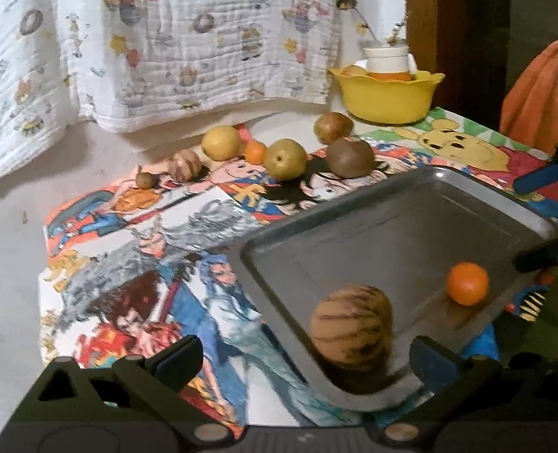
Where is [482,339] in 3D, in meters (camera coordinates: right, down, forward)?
(0.145, 0.079, 0.188)

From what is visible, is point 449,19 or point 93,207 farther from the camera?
point 449,19

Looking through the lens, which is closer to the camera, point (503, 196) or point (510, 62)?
point (503, 196)

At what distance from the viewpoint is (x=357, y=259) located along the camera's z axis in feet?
0.92

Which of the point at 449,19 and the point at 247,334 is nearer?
the point at 247,334

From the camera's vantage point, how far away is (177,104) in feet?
1.47

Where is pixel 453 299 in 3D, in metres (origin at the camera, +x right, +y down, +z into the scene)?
(0.131, 0.053, 0.214)

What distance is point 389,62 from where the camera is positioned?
50.8 cm

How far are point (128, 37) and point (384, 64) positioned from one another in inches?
16.65

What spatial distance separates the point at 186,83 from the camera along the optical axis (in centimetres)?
44.9

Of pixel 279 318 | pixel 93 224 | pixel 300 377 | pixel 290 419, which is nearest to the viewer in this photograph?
pixel 290 419

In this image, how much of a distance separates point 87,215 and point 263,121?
0.35 metres

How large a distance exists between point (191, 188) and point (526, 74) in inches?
31.28

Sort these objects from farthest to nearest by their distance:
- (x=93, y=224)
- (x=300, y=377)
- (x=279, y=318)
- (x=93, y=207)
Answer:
1. (x=93, y=207)
2. (x=93, y=224)
3. (x=279, y=318)
4. (x=300, y=377)

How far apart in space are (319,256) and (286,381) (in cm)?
12.6

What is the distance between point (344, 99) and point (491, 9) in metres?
0.49

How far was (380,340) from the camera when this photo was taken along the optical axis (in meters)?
0.17

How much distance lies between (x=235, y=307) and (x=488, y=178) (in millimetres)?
350

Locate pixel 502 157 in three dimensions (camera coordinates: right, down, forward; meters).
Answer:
(0.373, -0.128, 0.446)

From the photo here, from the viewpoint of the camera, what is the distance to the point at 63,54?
0.33 m

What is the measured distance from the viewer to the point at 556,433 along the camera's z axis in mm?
38

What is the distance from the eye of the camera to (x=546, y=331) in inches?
7.11

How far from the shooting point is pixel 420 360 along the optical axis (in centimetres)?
11.4
